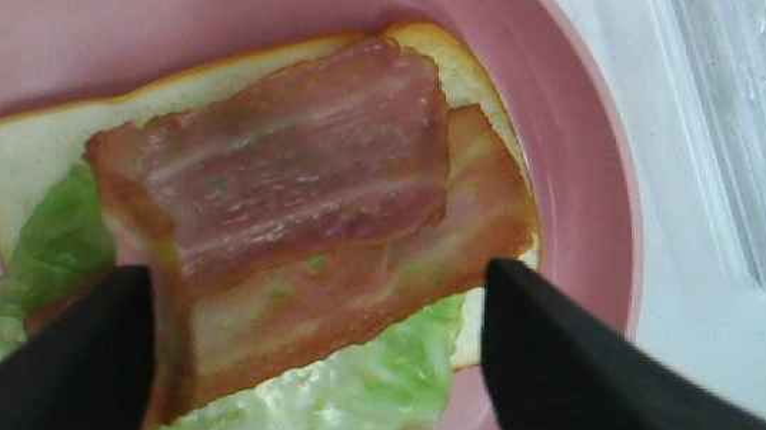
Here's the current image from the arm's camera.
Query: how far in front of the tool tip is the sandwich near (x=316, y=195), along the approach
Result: 5.0 centimeters
